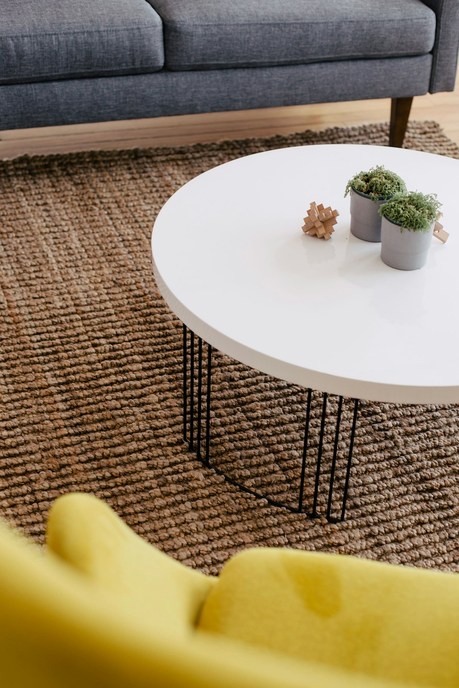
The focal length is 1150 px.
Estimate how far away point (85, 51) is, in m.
2.452
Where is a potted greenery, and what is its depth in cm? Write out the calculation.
Position in the image: (408, 229)
Endpoints: (398, 269), (417, 191)
Apparent span = sqrt((417 - 398)**2 + (269 - 191)**2) = 80 px
Real span ~ 11.9 cm
Depth = focal length * real span / apparent span = 1150 * 11.9 / 80 = 171.1 cm
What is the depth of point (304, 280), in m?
1.725
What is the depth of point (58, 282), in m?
2.303
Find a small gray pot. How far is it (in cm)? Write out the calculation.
Position in the image: (366, 216)
Endpoints: (361, 191), (369, 241)
Apparent span = sqrt((369 - 361)**2 + (241 - 191)**2) = 51 px
Real span ~ 7.9 cm
Depth = focal length * real span / apparent span = 1150 * 7.9 / 51 = 178.1 cm
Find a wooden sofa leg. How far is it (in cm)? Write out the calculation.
Position in the image: (398, 120)
Endpoints: (394, 147), (402, 97)
Apparent span = sqrt((402 - 394)**2 + (147 - 97)**2) = 51 px
Real span ~ 12.4 cm
Depth = focal length * real span / apparent span = 1150 * 12.4 / 51 = 279.6 cm
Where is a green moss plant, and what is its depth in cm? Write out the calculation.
Position in the image: (411, 210)
Endpoints: (378, 210), (438, 210)
Apparent span = 438 - 378 = 60 px
Real span ~ 8.9 cm
Depth = focal length * real span / apparent span = 1150 * 8.9 / 60 = 170.6 cm
